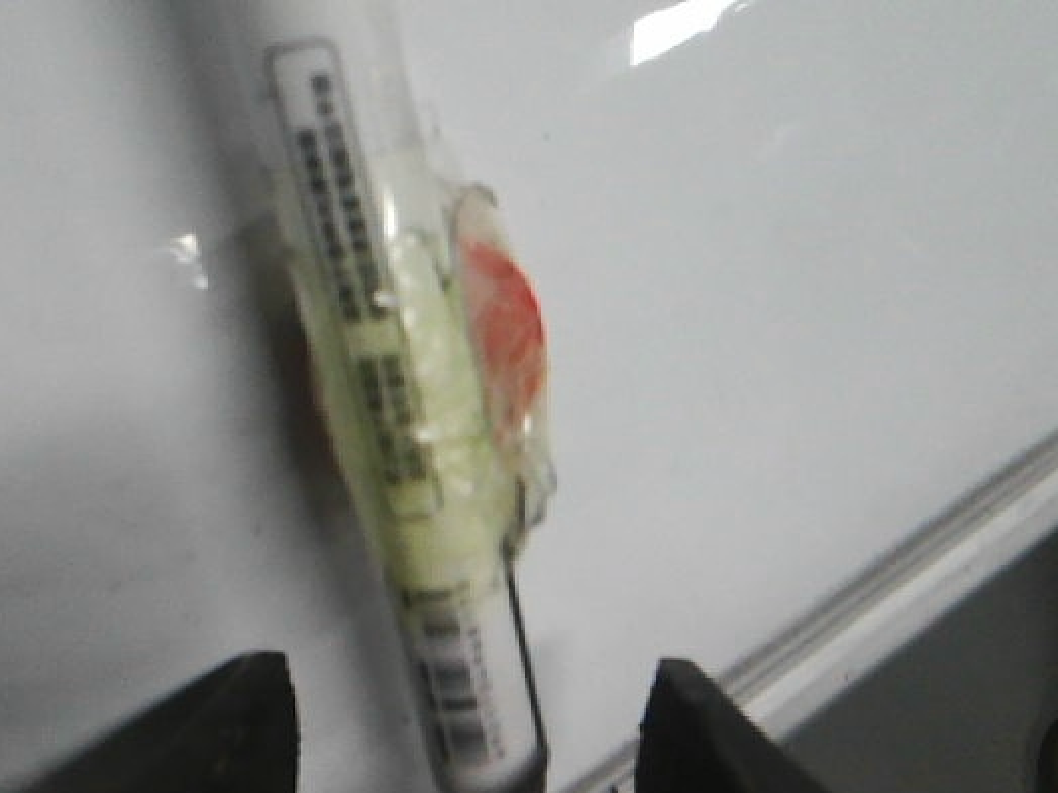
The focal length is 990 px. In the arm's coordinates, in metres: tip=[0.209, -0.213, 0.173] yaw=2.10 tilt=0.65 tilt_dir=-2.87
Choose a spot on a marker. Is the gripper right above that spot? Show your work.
Marker: pixel (416, 301)
Spot straight below the gripper: (474, 727)
Error right in the image: about -0.013 m
Error up in the image: about 0.040 m
Image right, in the arm's axes = (cos(yaw), sin(yaw)) = (cos(2.10), sin(2.10)) = (-0.505, 0.863)
Image up, in the arm's axes = (-sin(yaw), cos(yaw)) = (-0.863, -0.505)
Move = error right * image right + error up * image up = -0.013 * (-0.505, 0.863) + 0.040 * (-0.863, -0.505) = (-0.028, -0.031) m
Target = tip + move = (0.209, -0.213) + (-0.028, -0.031) = (0.181, -0.244) m
Length of the move = sqrt((-0.028)^2 + (-0.031)^2) = 0.042 m
Lined up (within 0.02 m)? 0.042 >= 0.02, so no
